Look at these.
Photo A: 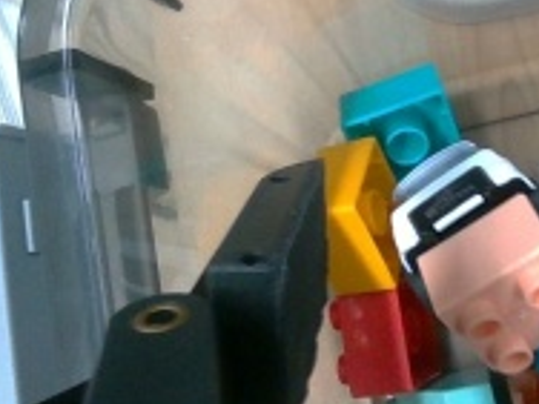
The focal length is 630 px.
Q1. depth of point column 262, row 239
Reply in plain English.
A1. Roughly 3.1 inches.

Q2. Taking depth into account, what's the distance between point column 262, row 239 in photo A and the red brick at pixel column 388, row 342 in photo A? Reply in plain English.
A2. I'd say 4.1 inches.

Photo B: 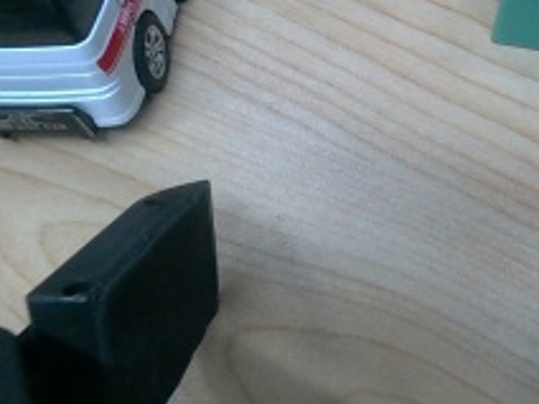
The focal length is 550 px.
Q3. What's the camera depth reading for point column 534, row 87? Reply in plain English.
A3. 4.5 inches, roughly.

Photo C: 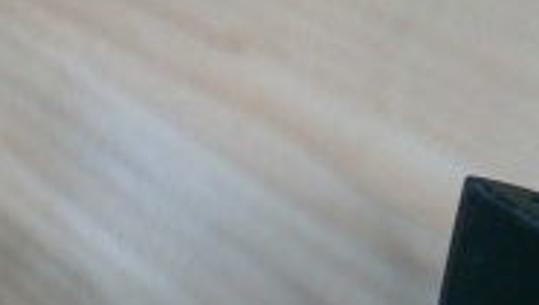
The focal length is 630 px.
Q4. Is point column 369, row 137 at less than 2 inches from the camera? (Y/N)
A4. N

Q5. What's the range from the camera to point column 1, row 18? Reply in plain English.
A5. Close to 5.9 inches.

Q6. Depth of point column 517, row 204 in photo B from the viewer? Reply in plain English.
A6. Roughly 4.1 inches.

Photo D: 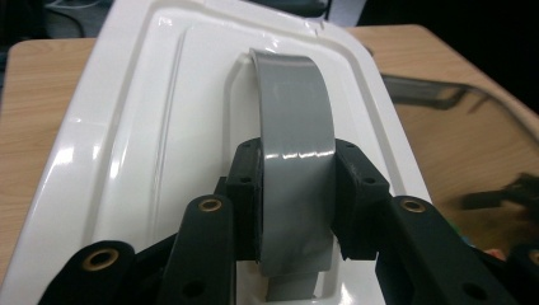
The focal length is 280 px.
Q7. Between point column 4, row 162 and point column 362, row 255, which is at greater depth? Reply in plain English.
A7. Point column 4, row 162, by depth.

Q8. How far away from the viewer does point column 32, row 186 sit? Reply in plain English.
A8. It's 10.2 inches away.

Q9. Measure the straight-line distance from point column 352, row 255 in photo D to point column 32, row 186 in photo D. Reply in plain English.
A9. Roughly 12.0 inches.

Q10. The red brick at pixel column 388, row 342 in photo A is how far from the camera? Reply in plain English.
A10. Roughly 6.7 inches from the viewpoint.

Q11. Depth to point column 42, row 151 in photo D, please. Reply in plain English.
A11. It's roughly 11.0 inches from the lens.

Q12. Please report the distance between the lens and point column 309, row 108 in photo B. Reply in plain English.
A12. Estimated at 4.8 inches.

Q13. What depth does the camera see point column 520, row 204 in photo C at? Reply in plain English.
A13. Its depth is about 3.5 inches.

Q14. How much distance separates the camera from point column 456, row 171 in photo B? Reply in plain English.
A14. About 4.3 inches.

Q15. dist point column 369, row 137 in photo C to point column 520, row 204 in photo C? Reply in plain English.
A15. About 2.4 inches apart.

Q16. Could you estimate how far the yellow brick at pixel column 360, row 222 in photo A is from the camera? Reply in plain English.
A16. Its depth is about 6.3 inches.

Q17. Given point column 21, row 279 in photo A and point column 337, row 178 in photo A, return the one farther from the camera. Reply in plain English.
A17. Point column 337, row 178 in photo A is deeper.

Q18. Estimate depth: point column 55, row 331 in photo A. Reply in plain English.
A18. It's about 4.7 inches away.

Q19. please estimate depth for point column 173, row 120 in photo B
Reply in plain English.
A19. Depth: 5.0 inches.

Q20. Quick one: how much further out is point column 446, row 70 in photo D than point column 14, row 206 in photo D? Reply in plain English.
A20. Something like 11.8 inches.

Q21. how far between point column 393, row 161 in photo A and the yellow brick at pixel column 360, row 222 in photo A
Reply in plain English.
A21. About 1.1 inches apart.

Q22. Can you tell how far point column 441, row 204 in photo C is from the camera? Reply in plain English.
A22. Roughly 5.6 inches from the viewpoint.

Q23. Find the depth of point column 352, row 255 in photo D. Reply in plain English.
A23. The depth is 3.2 inches.

